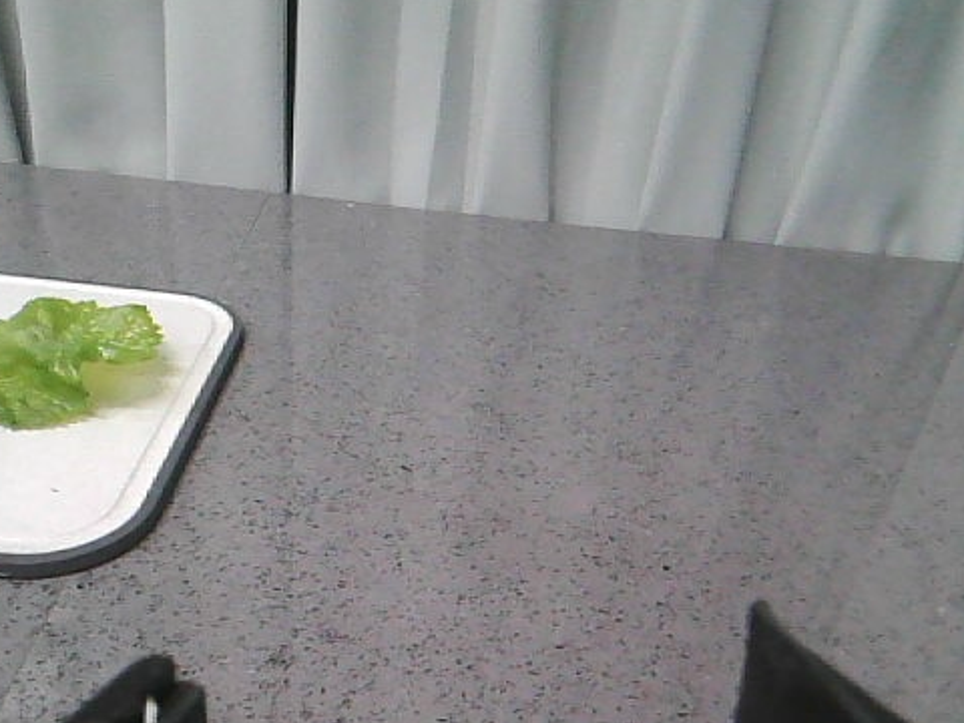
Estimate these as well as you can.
from the fingertips, is the white cutting board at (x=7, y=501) under 20 cm away
(Y/N) N
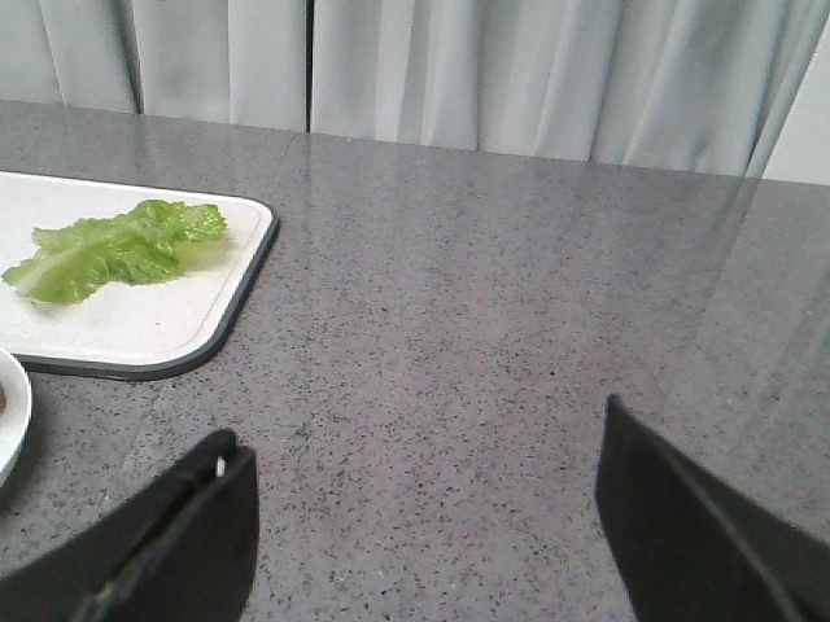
from the fingertips, is the white cutting board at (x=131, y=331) under 10 cm away
(Y/N) N
